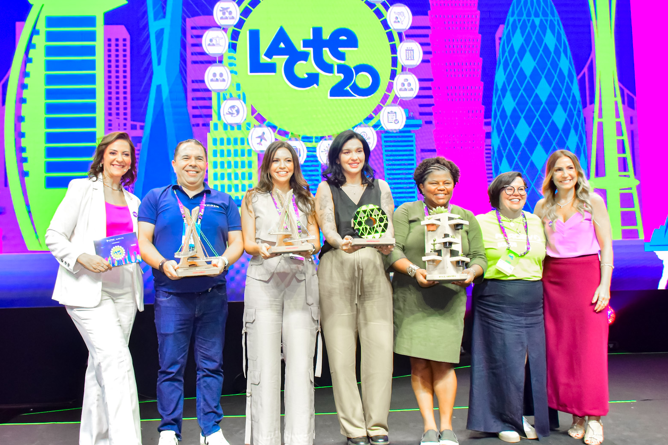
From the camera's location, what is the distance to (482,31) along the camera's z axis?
15.2 ft

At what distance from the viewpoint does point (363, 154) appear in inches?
122

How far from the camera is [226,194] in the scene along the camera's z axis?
9.96 ft

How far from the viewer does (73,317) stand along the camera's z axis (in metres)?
2.72

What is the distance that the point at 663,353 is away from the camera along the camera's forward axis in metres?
5.51

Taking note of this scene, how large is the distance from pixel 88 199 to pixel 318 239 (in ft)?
3.84

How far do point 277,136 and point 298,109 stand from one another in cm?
26

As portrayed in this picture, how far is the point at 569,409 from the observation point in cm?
323

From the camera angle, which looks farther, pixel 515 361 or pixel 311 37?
pixel 311 37

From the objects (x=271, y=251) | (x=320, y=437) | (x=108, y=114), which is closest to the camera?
(x=271, y=251)

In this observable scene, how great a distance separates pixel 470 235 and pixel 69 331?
10.4ft

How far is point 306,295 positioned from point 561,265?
1.44m

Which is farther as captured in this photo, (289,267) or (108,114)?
(108,114)

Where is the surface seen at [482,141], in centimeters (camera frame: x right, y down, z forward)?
(117, -64, 458)

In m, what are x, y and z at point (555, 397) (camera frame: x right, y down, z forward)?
(1.24, 0.99, 3.29)

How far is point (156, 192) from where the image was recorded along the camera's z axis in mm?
2971

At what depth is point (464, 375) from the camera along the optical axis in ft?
16.0

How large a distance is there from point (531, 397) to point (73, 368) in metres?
3.34

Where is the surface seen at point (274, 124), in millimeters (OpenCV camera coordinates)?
(-461, -759, 4360)

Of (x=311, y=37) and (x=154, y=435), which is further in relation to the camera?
(x=311, y=37)

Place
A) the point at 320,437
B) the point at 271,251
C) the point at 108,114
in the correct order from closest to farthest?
the point at 271,251, the point at 320,437, the point at 108,114

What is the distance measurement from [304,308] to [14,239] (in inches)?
96.5

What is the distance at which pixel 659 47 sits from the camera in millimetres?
4880
